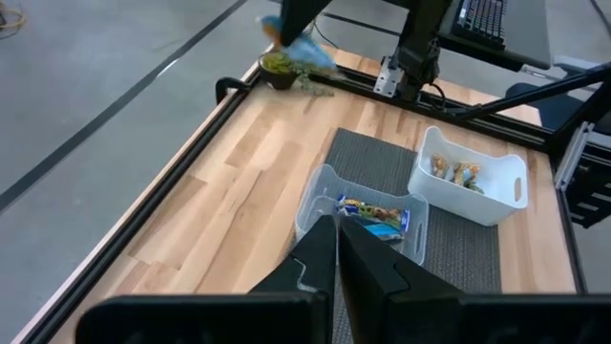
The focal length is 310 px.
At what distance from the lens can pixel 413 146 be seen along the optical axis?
0.696 m

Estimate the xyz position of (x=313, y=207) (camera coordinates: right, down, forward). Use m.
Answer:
(0.010, 0.059, 0.557)

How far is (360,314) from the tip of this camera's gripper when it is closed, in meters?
0.037

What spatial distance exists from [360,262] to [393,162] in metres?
0.611

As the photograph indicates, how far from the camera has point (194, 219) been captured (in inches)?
20.85

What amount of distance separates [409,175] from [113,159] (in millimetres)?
1580

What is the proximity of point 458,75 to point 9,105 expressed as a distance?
290.4cm

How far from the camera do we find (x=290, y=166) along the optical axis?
62.4 cm

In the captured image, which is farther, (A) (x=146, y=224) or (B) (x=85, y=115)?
(B) (x=85, y=115)

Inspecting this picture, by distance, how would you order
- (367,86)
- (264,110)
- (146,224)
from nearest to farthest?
(146,224) → (264,110) → (367,86)

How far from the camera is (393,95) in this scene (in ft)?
2.508

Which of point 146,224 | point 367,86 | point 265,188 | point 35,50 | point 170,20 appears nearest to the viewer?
point 146,224

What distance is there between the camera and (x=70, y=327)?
412 mm

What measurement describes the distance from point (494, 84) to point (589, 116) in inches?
72.92

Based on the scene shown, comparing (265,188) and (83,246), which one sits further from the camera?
(83,246)

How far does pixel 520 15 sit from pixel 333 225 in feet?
4.181

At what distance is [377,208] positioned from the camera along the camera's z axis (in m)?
0.536

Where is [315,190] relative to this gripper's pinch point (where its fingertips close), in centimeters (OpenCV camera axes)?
(0.4, 1.0, 45.9)

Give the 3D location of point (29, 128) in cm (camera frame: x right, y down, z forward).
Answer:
(-154.6, -25.7, 169.4)

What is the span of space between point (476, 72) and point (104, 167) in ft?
8.349

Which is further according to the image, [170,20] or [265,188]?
[170,20]

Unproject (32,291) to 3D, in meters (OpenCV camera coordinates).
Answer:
(-1.074, 0.457, 1.195)

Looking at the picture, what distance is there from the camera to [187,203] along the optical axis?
1.796ft

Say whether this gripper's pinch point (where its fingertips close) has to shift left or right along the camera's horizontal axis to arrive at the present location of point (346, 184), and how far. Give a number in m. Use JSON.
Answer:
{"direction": "right", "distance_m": 0.059}

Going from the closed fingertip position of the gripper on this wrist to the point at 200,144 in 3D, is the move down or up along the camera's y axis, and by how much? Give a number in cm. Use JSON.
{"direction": "up", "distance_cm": 8.0}

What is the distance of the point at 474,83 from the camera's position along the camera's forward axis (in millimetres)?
2213

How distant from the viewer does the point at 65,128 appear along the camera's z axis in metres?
1.718
